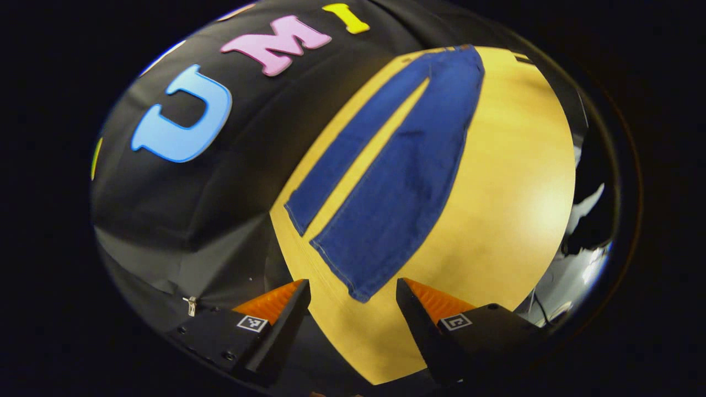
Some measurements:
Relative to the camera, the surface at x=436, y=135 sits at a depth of 28.3 cm.
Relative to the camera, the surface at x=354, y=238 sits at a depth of 31.3 cm.
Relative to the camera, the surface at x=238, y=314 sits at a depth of 6.4 cm.
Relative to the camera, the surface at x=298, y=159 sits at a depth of 61.9 cm.
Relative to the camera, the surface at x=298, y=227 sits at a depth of 45.9 cm.
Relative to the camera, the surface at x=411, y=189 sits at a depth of 27.6 cm.
